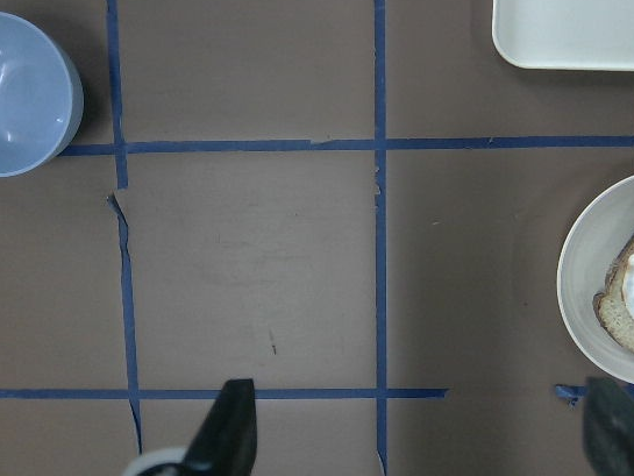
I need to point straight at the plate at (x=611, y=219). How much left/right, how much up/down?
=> 20.2 centimeters to the right, 0.1 centimeters up
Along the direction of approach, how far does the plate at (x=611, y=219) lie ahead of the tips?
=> Around 33.6 centimeters
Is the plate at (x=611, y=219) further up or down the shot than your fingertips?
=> Up
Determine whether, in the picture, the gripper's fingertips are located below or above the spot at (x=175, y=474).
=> Above
